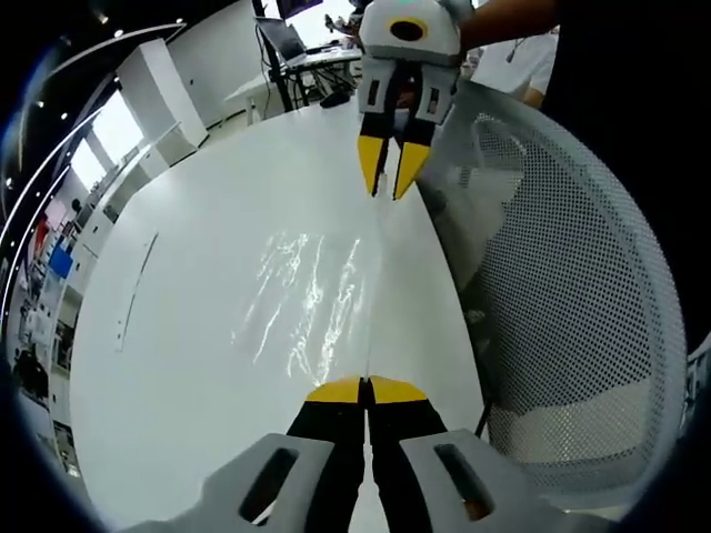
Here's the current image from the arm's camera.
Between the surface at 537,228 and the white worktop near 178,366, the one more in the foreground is the surface at 537,228.
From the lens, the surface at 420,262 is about 0.25 m away.
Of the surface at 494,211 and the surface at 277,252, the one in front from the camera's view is the surface at 494,211.
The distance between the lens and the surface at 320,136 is 0.46 m.
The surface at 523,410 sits 0.14 m from the camera.
